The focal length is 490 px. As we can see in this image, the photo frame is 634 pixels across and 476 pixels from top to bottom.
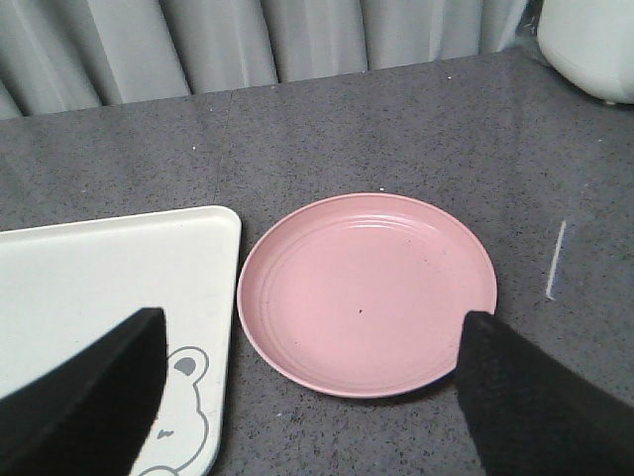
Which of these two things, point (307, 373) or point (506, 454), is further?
point (307, 373)

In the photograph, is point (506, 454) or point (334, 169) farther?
point (334, 169)

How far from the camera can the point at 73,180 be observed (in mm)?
589

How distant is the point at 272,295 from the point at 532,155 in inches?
12.43

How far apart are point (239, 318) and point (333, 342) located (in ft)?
0.270

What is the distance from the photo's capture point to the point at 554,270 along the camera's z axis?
40.8 centimetres

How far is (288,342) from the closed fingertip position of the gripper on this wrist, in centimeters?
26.2

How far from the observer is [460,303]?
379mm

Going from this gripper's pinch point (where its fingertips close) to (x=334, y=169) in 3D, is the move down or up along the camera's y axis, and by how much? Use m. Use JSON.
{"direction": "up", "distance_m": 0.091}

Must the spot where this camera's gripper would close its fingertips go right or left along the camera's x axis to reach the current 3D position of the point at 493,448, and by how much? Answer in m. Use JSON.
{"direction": "right", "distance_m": 0.037}

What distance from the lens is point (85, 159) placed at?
0.622m

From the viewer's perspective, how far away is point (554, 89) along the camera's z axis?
1.996 ft

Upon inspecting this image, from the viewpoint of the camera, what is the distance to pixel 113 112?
2.316 ft

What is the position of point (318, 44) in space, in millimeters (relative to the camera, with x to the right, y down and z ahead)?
(2, -252, 690)

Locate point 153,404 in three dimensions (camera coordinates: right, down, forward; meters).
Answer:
(-0.037, 0.040, 0.111)

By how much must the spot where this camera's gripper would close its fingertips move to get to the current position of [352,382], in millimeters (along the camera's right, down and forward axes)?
(24, 80, 223)

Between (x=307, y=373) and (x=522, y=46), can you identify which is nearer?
(x=307, y=373)

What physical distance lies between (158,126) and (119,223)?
0.209m

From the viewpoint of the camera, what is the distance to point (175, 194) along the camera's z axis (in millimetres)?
542

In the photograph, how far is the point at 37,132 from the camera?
69.1 cm

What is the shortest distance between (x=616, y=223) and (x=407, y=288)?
201mm

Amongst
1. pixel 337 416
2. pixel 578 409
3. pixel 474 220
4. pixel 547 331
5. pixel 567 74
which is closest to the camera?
pixel 578 409

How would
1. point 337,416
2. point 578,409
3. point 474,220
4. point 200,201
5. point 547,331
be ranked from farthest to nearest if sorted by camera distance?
point 200,201 > point 474,220 > point 547,331 > point 337,416 > point 578,409

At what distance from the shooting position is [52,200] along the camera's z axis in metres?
0.562

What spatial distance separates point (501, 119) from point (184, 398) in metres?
0.455

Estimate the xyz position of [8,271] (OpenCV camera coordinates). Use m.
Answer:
(-0.298, 0.045, 0.477)
